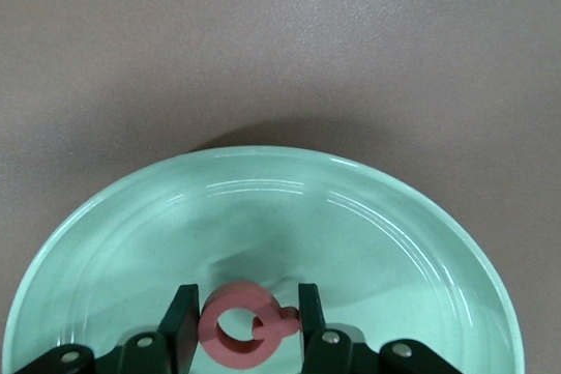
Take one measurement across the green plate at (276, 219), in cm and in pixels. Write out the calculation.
True span ≈ 16.2 cm
Opposite edges: (37, 255), (501, 282)
Apparent span = √((501 − 37)² + (282 − 255)²) = 465 px
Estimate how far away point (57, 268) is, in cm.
15.0
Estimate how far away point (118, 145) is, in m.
0.157
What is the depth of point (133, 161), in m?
0.159
